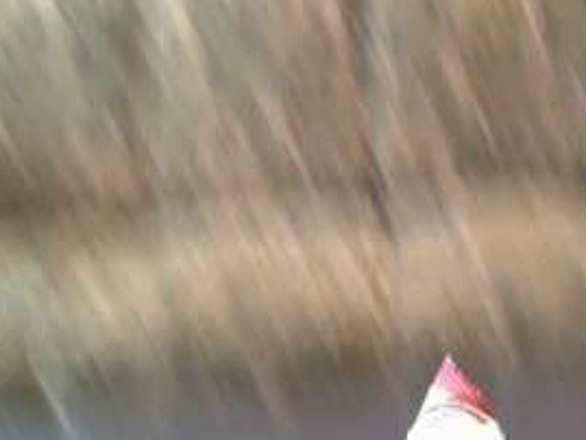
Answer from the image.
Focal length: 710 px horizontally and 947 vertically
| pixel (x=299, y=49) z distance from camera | 1700 mm |
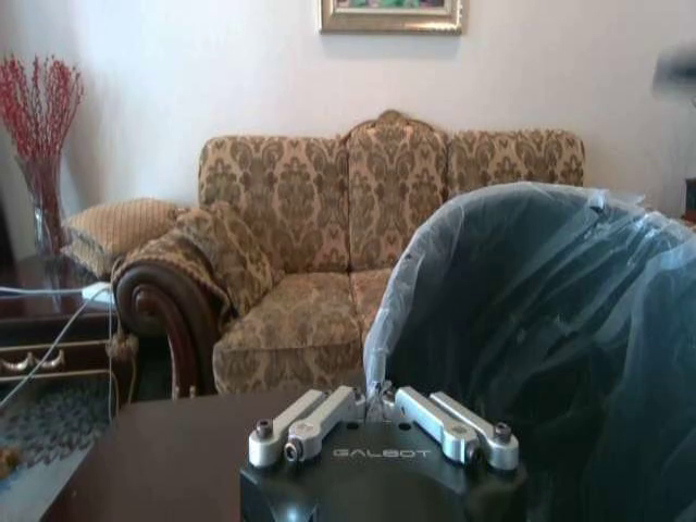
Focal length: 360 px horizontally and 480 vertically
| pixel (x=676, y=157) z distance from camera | 2287 mm |
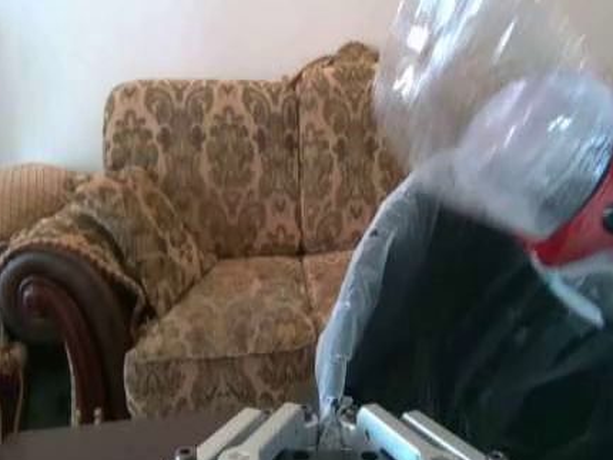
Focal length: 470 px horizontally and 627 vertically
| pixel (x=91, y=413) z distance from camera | 1277 mm |
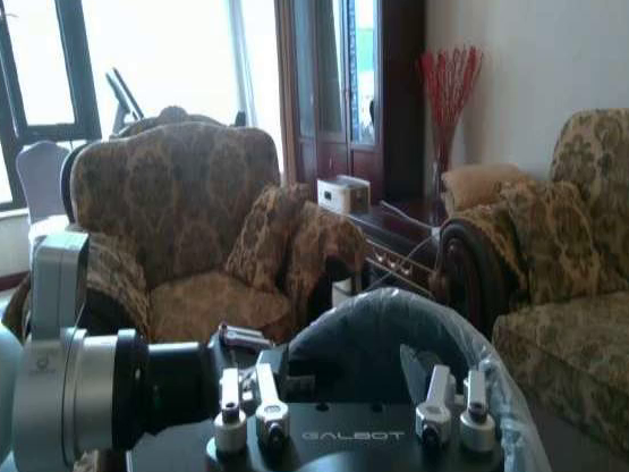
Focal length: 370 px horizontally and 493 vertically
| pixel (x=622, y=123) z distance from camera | 1518 mm |
